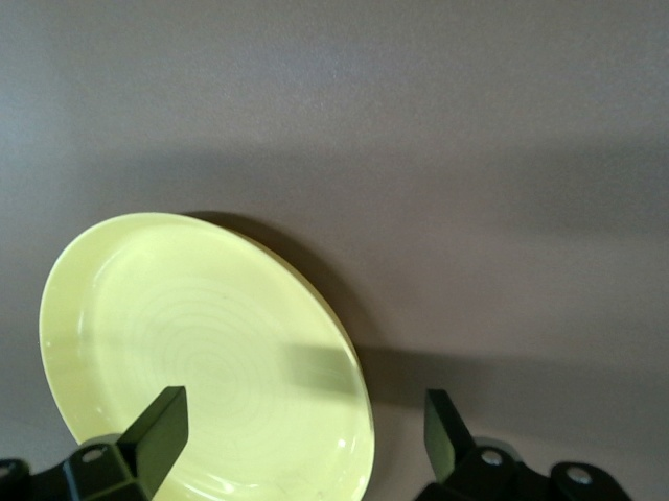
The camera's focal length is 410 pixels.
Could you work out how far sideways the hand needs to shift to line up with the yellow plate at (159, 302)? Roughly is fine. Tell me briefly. For the yellow plate: 8 cm to the left.
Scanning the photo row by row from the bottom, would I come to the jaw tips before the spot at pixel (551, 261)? Yes.
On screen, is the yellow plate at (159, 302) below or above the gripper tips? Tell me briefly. In the 2D image, the yellow plate at (159, 302) is above the gripper tips.
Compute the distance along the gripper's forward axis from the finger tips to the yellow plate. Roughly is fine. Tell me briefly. About 4 cm.
